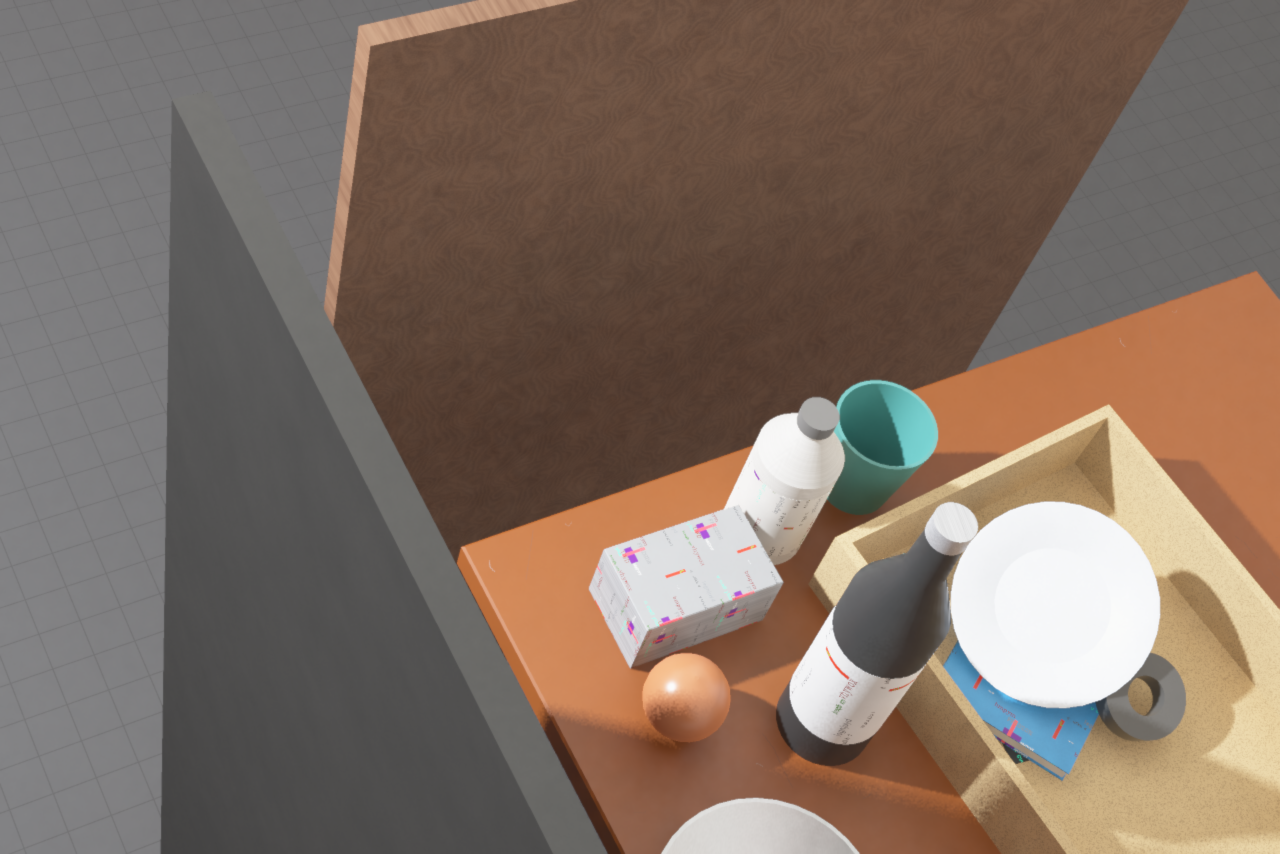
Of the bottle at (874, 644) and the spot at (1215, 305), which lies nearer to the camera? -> The bottle at (874, 644)
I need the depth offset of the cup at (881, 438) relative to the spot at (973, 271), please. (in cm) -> About -52 cm
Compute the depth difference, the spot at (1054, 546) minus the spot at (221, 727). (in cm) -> About 22 cm
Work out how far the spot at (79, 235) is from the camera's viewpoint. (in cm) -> About 236 cm
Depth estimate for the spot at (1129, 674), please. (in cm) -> About 150 cm
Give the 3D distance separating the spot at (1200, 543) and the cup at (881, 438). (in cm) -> About 27 cm
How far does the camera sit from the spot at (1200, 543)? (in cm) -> About 158 cm
